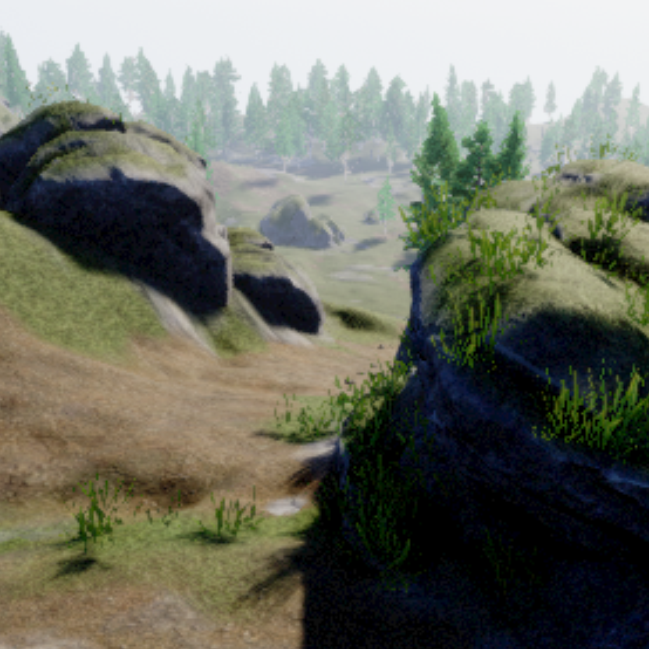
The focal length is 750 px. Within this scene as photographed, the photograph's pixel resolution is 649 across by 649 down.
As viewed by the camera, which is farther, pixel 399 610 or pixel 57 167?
pixel 57 167

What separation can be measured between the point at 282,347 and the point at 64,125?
894cm

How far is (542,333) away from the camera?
278 inches

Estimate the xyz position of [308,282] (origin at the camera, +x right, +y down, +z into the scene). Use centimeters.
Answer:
(-46, -147, 2953)

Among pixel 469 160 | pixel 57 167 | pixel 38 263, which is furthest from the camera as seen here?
pixel 469 160

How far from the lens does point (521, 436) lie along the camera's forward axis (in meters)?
6.63

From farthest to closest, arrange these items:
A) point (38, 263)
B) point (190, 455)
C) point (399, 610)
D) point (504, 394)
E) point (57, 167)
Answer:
point (57, 167) → point (38, 263) → point (190, 455) → point (399, 610) → point (504, 394)

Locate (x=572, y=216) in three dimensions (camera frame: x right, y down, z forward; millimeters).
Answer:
(4110, -1736, 12145)

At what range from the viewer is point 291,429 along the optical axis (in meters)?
14.3

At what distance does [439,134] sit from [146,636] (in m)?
45.7

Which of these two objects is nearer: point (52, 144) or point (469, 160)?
point (52, 144)

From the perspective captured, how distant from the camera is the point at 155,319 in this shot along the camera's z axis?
21.3 metres

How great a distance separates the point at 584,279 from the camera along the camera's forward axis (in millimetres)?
8392

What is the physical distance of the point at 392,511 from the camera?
8886 mm

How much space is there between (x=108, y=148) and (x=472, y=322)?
1750cm

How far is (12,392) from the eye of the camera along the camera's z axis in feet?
47.3

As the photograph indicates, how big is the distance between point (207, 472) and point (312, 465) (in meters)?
1.66

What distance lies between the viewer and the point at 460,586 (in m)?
7.67

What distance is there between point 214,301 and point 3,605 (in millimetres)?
17137

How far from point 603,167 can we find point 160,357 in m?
11.9

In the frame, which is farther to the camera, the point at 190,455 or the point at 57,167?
the point at 57,167

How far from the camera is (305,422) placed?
13.8 m

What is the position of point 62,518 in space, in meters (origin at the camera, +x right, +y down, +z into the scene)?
(-3.56, 2.75, 10.73)
